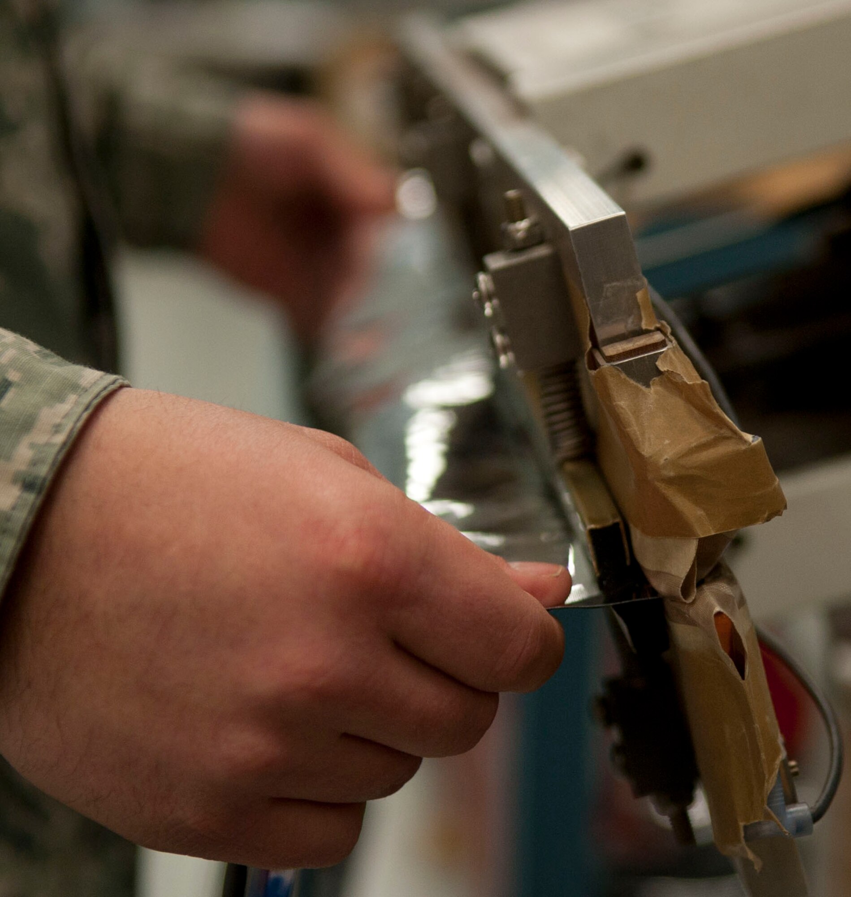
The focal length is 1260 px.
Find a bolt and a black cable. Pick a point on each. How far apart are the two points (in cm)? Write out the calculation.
Bolt: pixel (519, 223), depth: about 30.7 cm
Black cable: pixel (824, 715), depth: about 30.3 cm
Difference across the image: about 14.0 cm
Depth difference = 30.7 - 30.3 = 0.4 cm
Distance = sqrt(difference across the image^2 + depth difference^2) = sqrt(14.0^2 + 0.4^2) = 14.0 cm
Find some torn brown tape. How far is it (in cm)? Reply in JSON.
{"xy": [727, 707], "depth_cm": 27.8}
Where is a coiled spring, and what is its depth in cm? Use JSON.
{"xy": [564, 412], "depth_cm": 32.5}
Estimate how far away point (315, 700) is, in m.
0.268
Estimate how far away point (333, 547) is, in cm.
26.5
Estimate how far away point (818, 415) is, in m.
0.444
